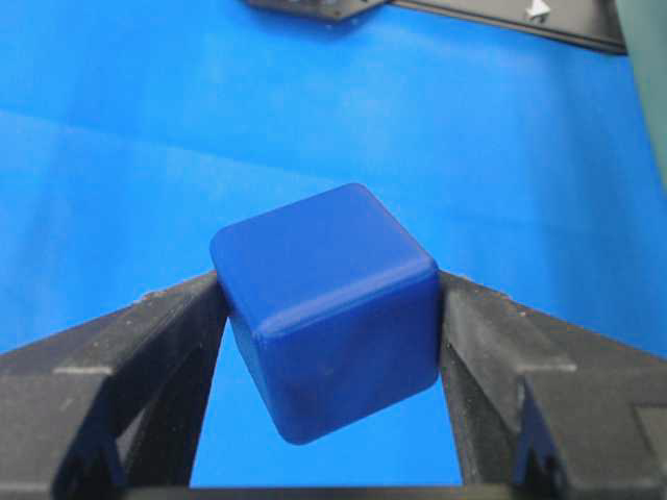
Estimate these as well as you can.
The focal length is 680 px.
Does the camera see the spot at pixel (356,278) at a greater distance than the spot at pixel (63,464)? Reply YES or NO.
YES
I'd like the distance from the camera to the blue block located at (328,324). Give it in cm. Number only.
13.0
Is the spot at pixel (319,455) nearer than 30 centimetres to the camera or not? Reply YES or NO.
NO
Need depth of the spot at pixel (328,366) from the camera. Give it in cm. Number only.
13.6
